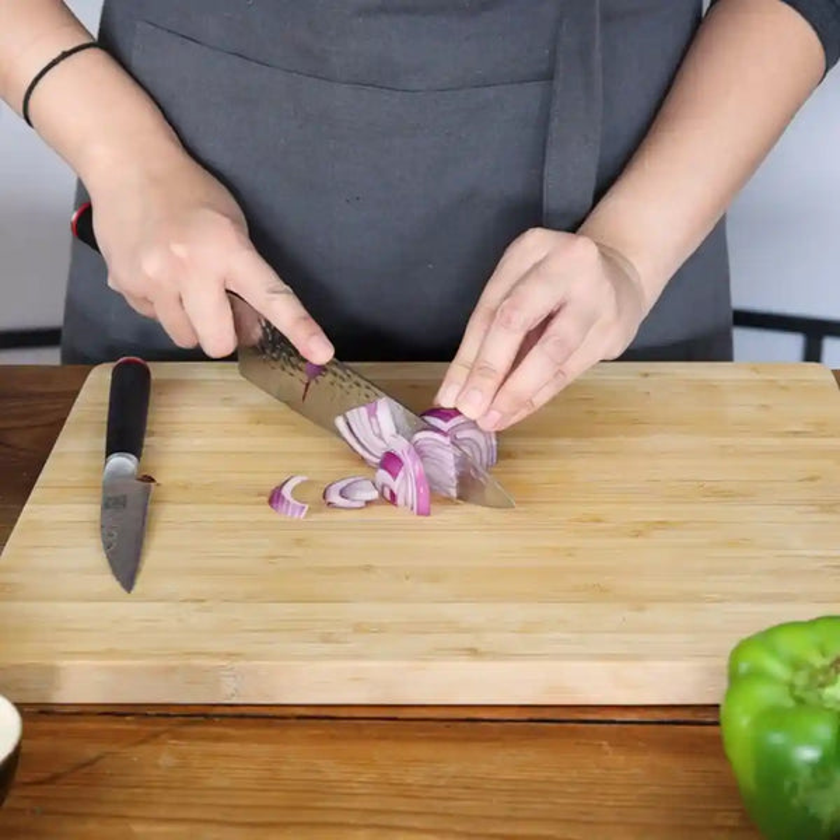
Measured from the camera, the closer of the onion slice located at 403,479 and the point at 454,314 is the onion slice located at 403,479.
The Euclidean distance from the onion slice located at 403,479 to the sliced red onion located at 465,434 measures 49 millimetres.
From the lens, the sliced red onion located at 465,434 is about 1108 millimetres away.
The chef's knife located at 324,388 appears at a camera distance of 1144 millimetres.
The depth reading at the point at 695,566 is 1040 millimetres.
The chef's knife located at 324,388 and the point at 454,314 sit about 139 millimetres from each other.
